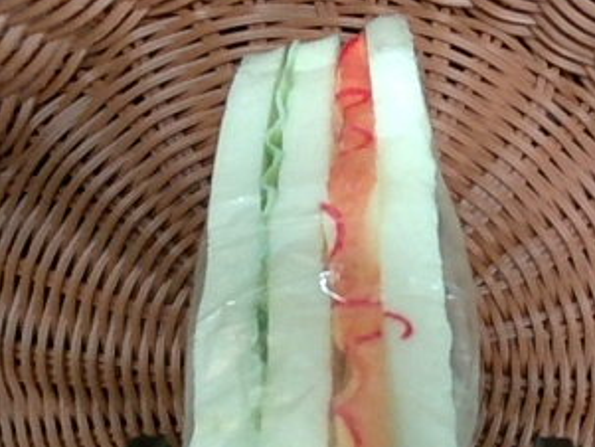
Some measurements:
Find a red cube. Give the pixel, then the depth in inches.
I can't find the red cube in this picture.
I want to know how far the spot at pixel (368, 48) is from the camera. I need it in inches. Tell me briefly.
7.2 inches.
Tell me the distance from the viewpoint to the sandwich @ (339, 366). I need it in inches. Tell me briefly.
Approximately 5.4 inches.
